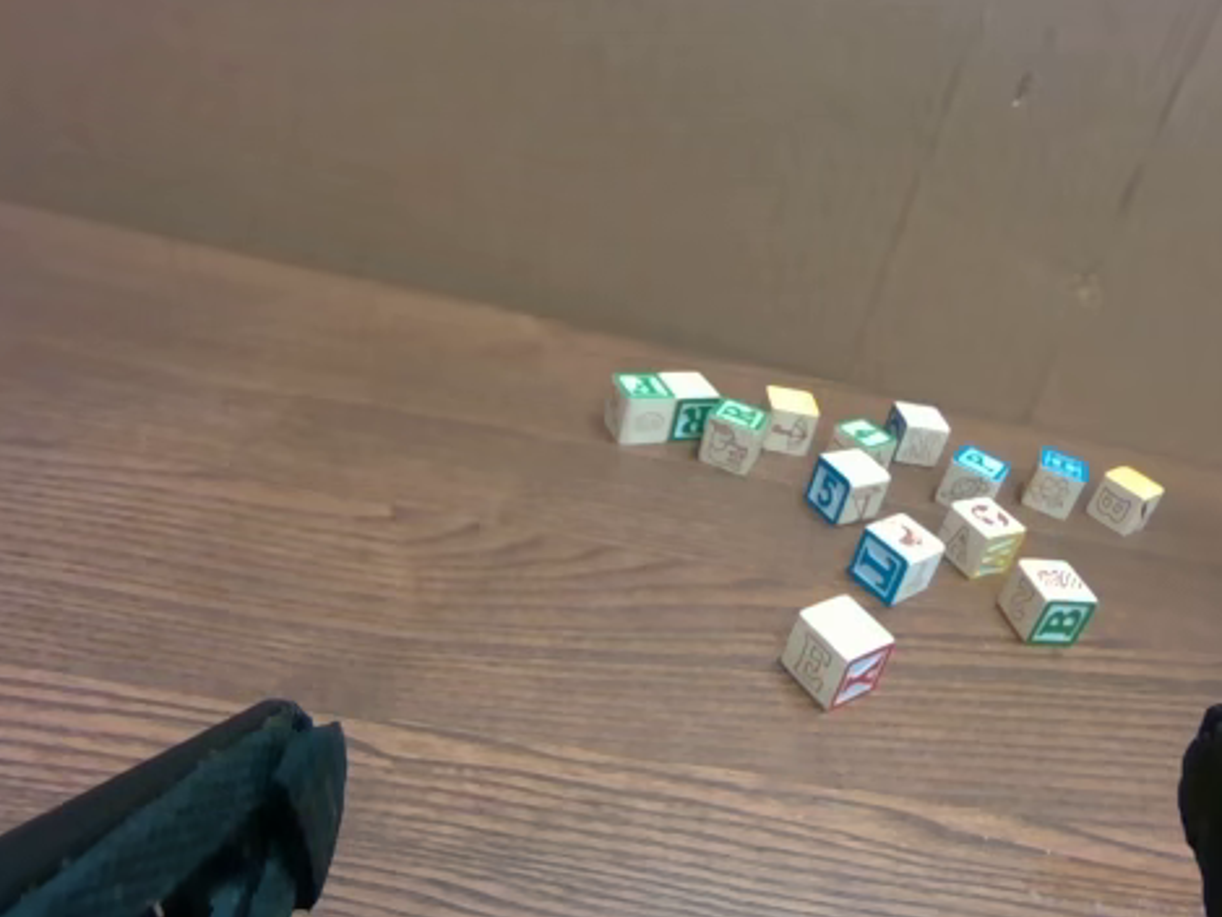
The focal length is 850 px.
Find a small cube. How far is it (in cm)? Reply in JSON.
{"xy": [837, 655], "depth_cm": 33.5}
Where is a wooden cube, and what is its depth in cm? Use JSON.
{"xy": [848, 478], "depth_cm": 45.8}
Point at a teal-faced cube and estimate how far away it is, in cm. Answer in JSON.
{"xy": [738, 423], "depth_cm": 47.9}
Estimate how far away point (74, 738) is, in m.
0.259
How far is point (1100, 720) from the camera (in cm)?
38.3
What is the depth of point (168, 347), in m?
0.462
